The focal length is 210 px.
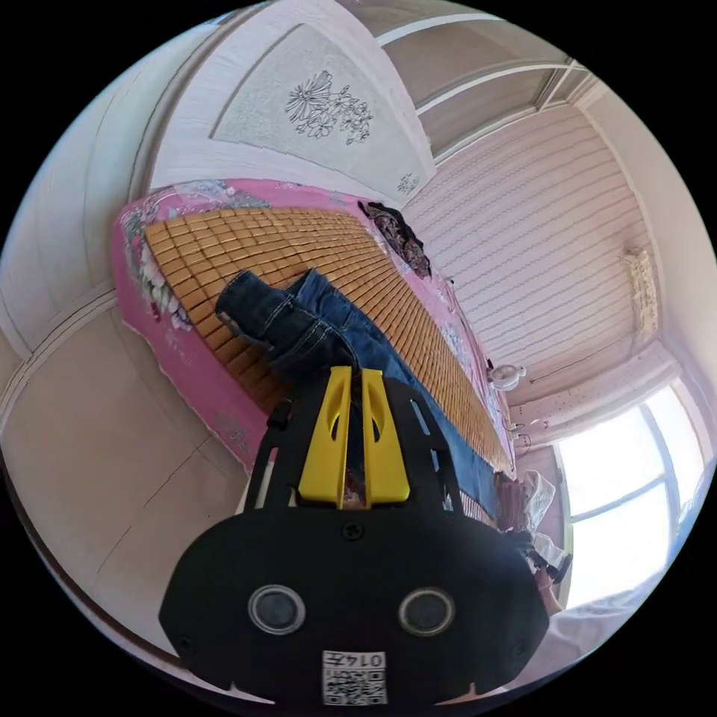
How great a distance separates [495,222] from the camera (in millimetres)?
1282

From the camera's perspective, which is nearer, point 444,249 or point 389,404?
point 389,404

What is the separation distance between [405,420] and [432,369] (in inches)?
24.84

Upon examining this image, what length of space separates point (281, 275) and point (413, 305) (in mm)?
575

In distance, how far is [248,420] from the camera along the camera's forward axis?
256 mm

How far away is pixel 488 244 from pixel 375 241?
130.4 centimetres

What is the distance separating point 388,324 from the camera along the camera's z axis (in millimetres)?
571

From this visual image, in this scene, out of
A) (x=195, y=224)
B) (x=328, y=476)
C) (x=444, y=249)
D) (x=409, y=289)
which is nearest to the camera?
(x=328, y=476)

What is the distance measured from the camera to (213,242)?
0.264 meters

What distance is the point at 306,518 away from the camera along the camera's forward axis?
0.156 feet

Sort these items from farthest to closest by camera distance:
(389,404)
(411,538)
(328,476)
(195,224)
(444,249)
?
(444,249) → (195,224) → (389,404) → (328,476) → (411,538)

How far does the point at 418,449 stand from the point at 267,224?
497 millimetres

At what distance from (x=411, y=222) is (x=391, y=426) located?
2008mm

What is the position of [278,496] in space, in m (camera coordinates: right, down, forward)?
(-0.026, 0.042, 0.057)

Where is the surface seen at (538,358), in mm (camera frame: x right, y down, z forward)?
(1876, -67, 1744)

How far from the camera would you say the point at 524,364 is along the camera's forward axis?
1844mm

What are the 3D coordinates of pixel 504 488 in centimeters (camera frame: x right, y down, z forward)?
(68.0, 57.8, 75.0)

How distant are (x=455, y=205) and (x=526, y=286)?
0.939 m

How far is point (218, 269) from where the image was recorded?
0.849 ft

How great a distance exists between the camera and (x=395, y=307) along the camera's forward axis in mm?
651

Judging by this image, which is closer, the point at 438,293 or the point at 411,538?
the point at 411,538

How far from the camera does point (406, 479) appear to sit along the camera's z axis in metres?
0.064

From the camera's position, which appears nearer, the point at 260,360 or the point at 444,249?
the point at 260,360
